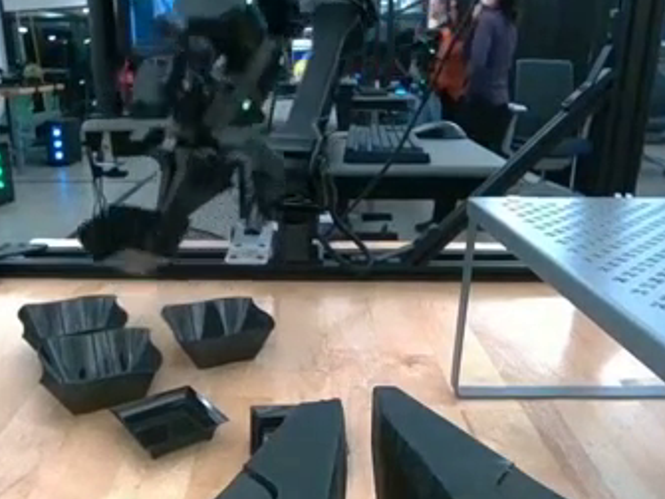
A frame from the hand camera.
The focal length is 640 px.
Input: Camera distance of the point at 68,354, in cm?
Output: 47.6 cm
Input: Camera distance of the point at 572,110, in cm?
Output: 78.3 cm
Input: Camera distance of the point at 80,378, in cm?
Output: 46.7 cm
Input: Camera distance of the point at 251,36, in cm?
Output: 56.4 cm
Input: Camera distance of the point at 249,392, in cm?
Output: 50.3 cm
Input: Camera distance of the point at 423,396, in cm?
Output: 50.6 cm
